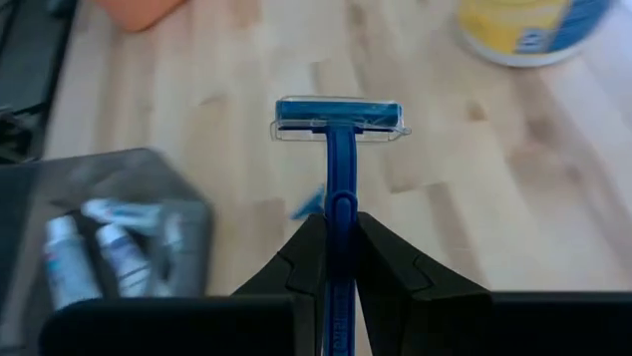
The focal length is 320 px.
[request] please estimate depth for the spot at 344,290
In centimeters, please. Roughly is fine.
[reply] 9 cm
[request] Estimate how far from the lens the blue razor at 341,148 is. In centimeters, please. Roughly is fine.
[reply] 10 cm
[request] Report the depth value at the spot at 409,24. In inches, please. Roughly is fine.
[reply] 13 in
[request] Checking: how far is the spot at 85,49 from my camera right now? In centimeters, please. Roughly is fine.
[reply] 44 cm
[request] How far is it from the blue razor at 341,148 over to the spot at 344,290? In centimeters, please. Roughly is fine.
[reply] 4 cm
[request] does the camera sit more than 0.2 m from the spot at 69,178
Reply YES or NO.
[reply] YES
